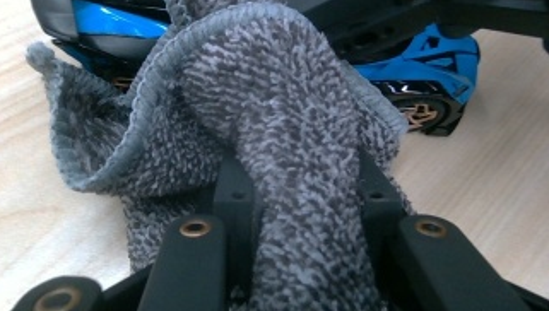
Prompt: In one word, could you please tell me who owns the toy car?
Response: Unknown

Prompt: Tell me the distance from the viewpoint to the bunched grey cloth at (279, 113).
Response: 68 mm

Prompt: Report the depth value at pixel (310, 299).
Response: 57 mm

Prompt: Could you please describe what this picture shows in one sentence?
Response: A black gripper is holding a fuzzy grey cloth in front of a blue and black toy car on a light wooden surface.

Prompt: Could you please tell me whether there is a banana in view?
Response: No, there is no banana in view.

